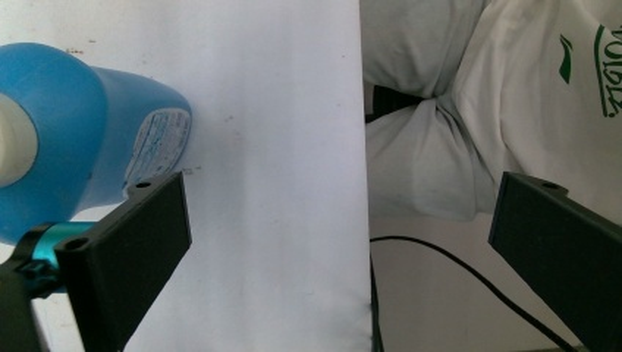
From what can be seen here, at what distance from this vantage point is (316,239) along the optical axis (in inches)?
12.03

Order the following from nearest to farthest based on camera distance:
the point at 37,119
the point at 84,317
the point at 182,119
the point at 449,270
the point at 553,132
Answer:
the point at 84,317 < the point at 37,119 < the point at 182,119 < the point at 553,132 < the point at 449,270

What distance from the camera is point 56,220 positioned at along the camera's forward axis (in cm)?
12.2

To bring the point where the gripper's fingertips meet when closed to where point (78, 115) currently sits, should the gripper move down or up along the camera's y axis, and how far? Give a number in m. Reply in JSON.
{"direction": "up", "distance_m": 0.030}

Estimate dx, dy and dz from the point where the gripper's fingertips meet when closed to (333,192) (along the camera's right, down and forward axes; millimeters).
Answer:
(12, 8, 188)

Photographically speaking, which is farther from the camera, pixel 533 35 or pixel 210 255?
pixel 533 35

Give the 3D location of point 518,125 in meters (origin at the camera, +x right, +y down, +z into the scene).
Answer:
(0.247, -0.060, 0.376)

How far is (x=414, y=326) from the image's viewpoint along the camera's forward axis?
1.089m

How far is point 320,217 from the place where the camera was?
30.3 centimetres

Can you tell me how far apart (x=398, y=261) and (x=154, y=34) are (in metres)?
0.973

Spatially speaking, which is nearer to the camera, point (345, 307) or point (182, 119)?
point (182, 119)

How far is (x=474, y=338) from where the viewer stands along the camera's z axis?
113.2 centimetres

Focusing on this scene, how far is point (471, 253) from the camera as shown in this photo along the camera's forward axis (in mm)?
1077

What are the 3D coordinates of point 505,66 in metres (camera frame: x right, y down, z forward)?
(0.233, -0.132, 0.380)

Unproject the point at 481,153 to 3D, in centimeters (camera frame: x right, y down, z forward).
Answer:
(21.6, -2.9, 40.1)

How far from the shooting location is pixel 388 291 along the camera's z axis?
3.457ft

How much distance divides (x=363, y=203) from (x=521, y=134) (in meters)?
0.225

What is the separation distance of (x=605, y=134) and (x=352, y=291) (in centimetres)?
29.6

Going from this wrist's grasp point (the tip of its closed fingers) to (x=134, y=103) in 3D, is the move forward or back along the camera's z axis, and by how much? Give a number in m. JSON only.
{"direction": "forward", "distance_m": 0.043}

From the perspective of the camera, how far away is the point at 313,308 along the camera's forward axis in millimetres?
316

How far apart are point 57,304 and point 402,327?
3.434 ft

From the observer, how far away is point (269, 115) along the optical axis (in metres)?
0.282

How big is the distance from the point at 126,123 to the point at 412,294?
1102 millimetres

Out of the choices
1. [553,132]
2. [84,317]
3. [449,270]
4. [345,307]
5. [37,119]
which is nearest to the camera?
[84,317]

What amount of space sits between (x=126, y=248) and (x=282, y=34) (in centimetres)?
25.0

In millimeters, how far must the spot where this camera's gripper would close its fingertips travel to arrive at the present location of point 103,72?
121

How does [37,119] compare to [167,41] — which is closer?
[37,119]
